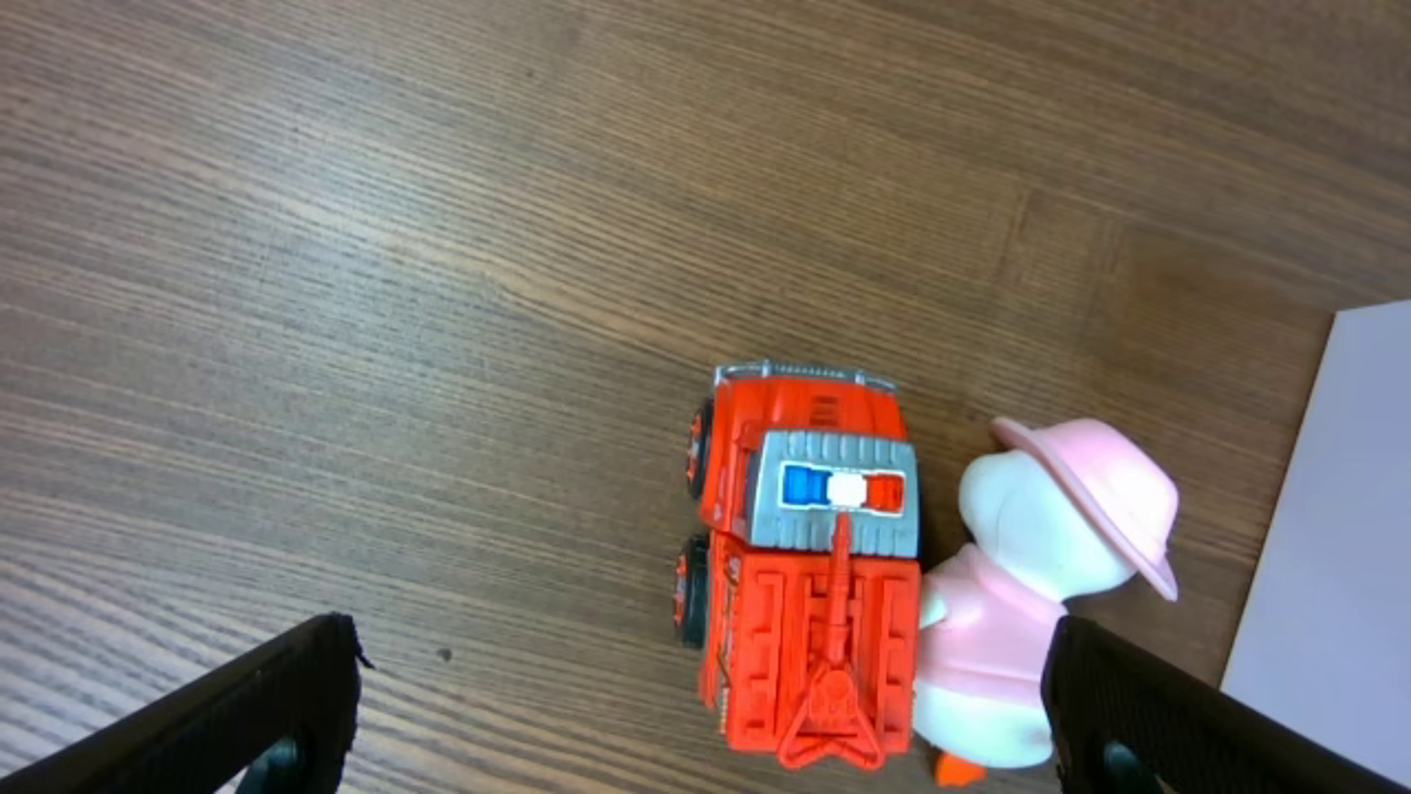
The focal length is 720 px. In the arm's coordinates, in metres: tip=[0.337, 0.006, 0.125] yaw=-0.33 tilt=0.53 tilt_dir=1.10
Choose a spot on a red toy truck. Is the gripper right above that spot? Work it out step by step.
Red toy truck: pixel (801, 572)
Going straight down, the gripper lands at: (669, 531)
Gap right in the image ≈ 0.029 m
Gap up in the image ≈ -0.002 m
Image right, in the arm's axes = (cos(yaw), sin(yaw)) = (cos(-0.33), sin(-0.33)) = (0.946, -0.324)
Image up, in the arm's axes = (-sin(yaw), cos(yaw)) = (0.324, 0.946)
Move = gap right × image right + gap up × image up = 0.029 × (0.946, -0.324) + (-0.002) × (0.324, 0.946) = (0.027, -0.011) m
Goal = tip + move = (0.337, 0.006) + (0.027, -0.011) = (0.364, -0.005) m
Length of the move = √(0.027² + (-0.011)²) = 0.029 m
Lined up (within 0.02 m)? 0.029 ≥ 0.02, so no
